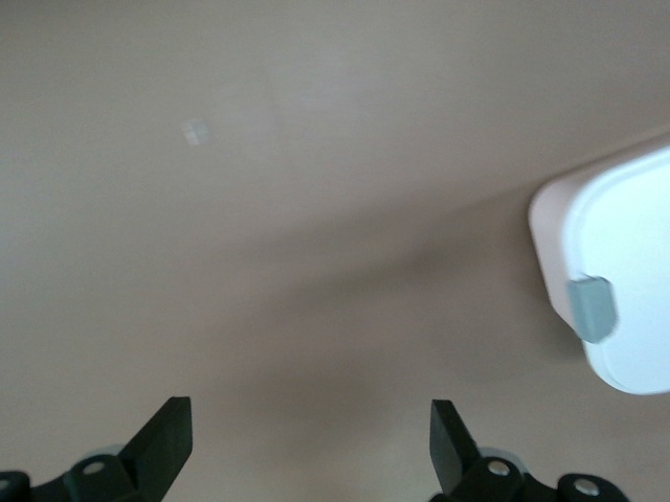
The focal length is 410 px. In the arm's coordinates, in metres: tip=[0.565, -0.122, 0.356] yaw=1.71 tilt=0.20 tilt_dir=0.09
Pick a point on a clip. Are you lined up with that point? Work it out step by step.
Clip: at (595, 307)
Going straight down, the gripper lands at: (332, 226)
Error right in the picture ≈ 0.250 m
Error up in the picture ≈ -0.052 m
Picture right, in the arm's axes = (cos(yaw), sin(yaw)) = (cos(1.71), sin(1.71)) = (-0.139, 0.990)
Picture up, in the arm's axes = (-sin(yaw), cos(yaw)) = (-0.990, -0.139)
Move = error right × picture right + error up × picture up = 0.250 × (-0.139, 0.990) + (-0.052) × (-0.990, -0.139) = (0.017, 0.255) m
New position = tip + move = (0.565, -0.122) + (0.017, 0.255) = (0.582, 0.133) m
Distance to move = √(0.017² + 0.255²) = 0.256 m
Lined up (within 0.02 m)? 0.256 ≥ 0.02, so no
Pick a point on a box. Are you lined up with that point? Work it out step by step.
Box: at (627, 242)
Going straight down, the gripper lands at: (332, 226)
Error right in the picture ≈ 0.272 m
Error up in the picture ≈ 0.010 m (as if seen from straight overhead; perspective puts the point's pixel below the landing spot)
Picture right, in the arm's axes = (cos(yaw), sin(yaw)) = (cos(1.71), sin(1.71)) = (-0.139, 0.990)
Picture up, in the arm's axes = (-sin(yaw), cos(yaw)) = (-0.990, -0.139)
Move = error right × picture right + error up × picture up = 0.272 × (-0.139, 0.990) + 0.010 × (-0.990, -0.139) = (-0.048, 0.268) m
New position = tip + move = (0.565, -0.122) + (-0.048, 0.268) = (0.517, 0.146) m
Distance to move = √((-0.048)² + 0.268²) = 0.272 m
Lined up (within 0.02 m)? 0.272 ≥ 0.02, so no
